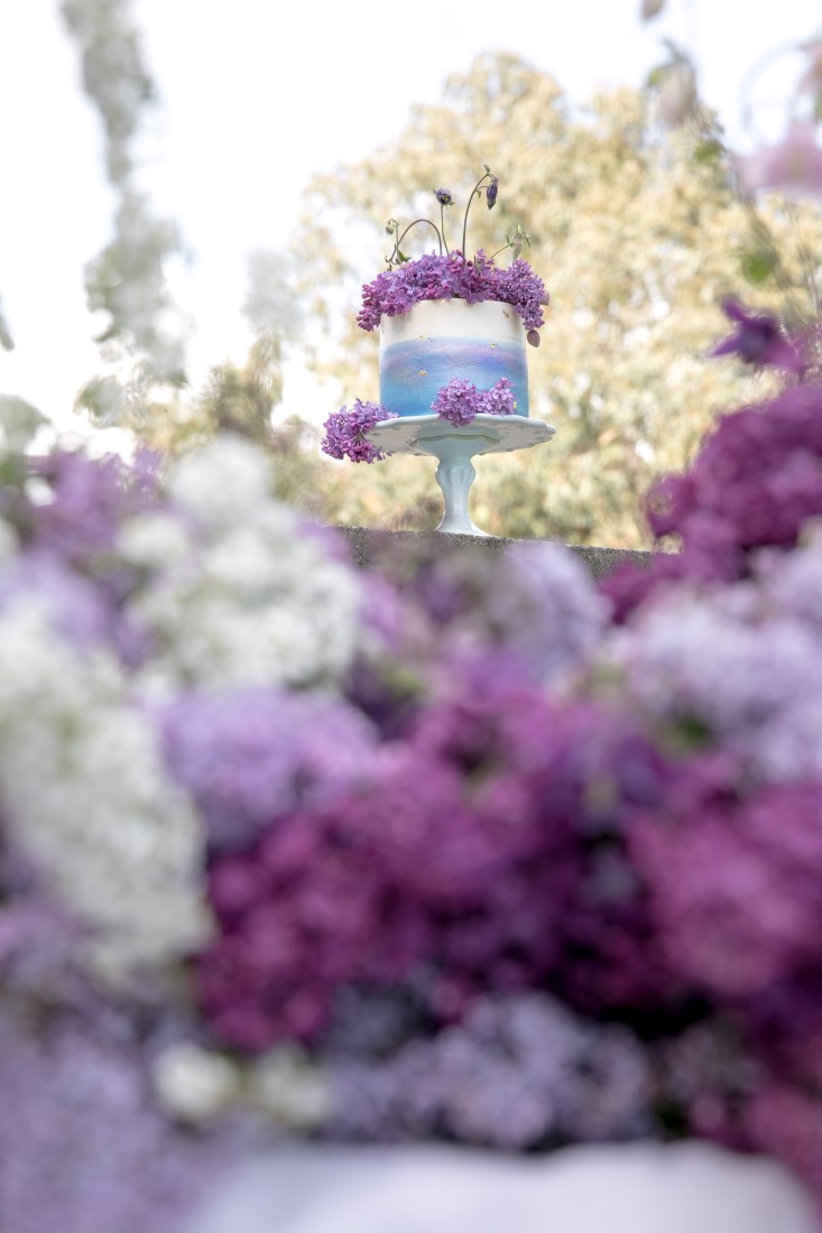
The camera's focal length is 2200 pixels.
Which sits further from the lens, pixel (312, 799) or the white cake stand near (456, 453)? Answer in JSON.
=> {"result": "white cake stand near (456, 453)"}
Pixel (68, 728) or the lavender flower cluster near (453, 286): which one is farther away from the camera? Answer in JSON.
=> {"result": "lavender flower cluster near (453, 286)"}
Work out how far pixel (404, 630) is from the camera's viewpoint. I need it in feet. Answer in JSON.
=> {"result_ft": 4.3}
please estimate depth for pixel (536, 982)
I need it in feet. Answer in JSON.
=> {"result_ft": 4.0}
